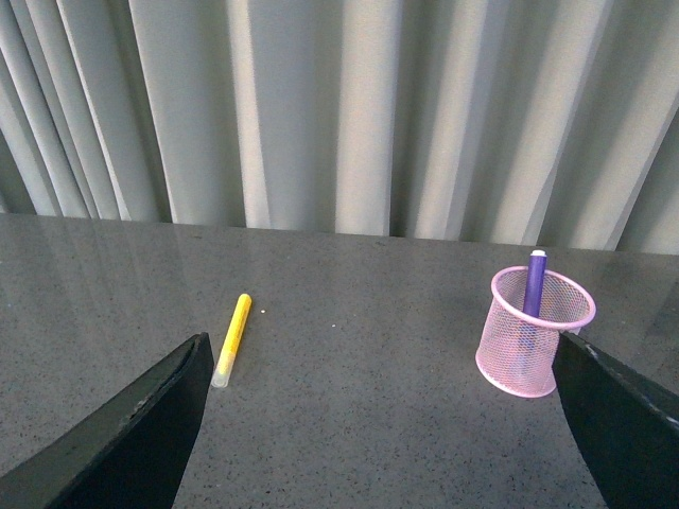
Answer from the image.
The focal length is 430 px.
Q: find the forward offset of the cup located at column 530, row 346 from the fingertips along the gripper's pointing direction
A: About 0.20 m.
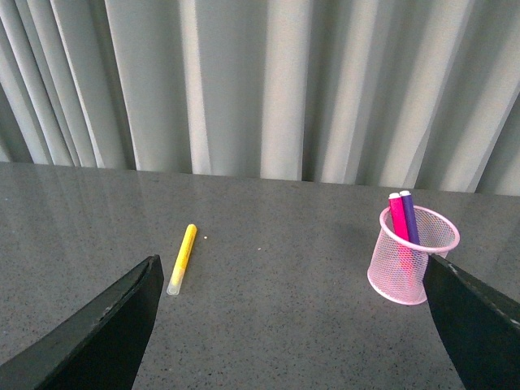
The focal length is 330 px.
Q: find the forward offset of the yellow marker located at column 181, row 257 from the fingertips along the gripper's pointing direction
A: About 0.27 m.
